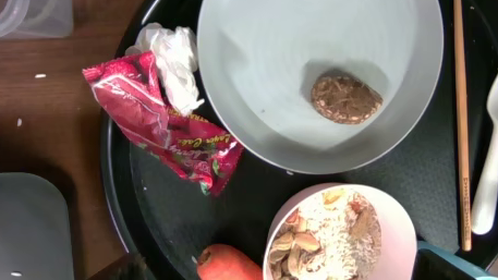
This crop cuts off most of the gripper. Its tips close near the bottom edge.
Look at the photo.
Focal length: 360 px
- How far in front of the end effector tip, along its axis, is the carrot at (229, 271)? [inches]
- 4.7 in.
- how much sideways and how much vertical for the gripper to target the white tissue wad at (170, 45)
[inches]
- 2.8 in left, then 1.2 in up.
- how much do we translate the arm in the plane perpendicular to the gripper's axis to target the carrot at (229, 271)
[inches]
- 1.5 in left, then 4.9 in down.
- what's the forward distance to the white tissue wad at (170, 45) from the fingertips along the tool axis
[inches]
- 6.2 in.
